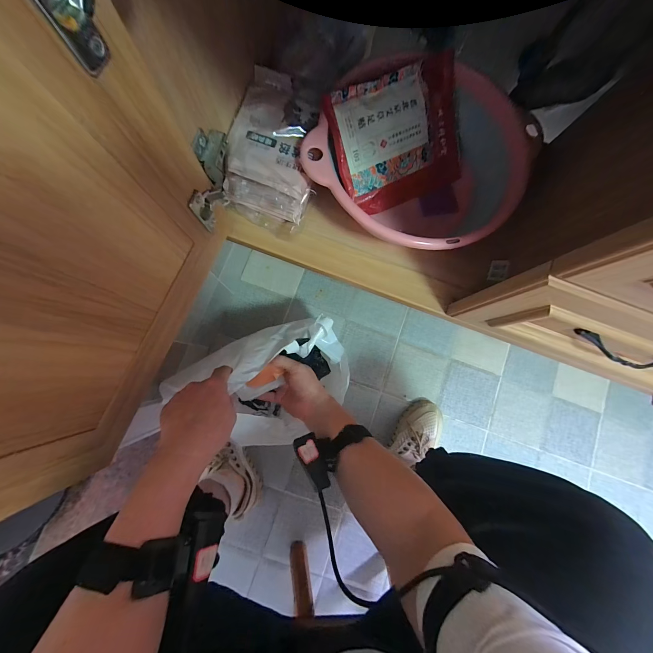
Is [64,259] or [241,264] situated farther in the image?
[241,264]

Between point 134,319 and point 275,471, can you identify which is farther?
point 275,471

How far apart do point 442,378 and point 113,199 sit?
2.471ft

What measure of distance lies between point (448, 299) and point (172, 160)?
14.76 inches

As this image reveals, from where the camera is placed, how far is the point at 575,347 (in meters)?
0.363

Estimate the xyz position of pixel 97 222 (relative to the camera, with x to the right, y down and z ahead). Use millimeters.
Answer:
(-170, -77, 210)

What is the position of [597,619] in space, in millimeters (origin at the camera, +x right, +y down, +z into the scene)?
(290, 313, 301)

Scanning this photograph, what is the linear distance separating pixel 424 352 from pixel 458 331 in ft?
0.354

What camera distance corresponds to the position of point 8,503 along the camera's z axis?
9.07 inches

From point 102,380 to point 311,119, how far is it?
39.8 cm

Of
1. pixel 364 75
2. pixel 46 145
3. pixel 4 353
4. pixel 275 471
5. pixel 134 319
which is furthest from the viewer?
pixel 275 471

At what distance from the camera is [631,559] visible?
28.5cm

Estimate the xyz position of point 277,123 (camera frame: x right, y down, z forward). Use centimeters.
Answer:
(-6.4, -26.5, 36.8)

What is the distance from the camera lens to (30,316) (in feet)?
0.629

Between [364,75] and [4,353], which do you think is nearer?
[4,353]

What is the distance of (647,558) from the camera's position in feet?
0.893

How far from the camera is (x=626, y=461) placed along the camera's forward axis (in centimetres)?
75.8

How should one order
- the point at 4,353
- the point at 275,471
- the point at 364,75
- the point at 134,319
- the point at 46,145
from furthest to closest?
the point at 275,471 > the point at 364,75 > the point at 134,319 > the point at 4,353 > the point at 46,145

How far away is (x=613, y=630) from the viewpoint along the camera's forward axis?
0.287 m

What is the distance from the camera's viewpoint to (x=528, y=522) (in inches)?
15.23

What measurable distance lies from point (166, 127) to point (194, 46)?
0.108 meters

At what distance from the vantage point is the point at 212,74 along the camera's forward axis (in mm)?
304

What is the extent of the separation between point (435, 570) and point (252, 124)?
0.523 meters
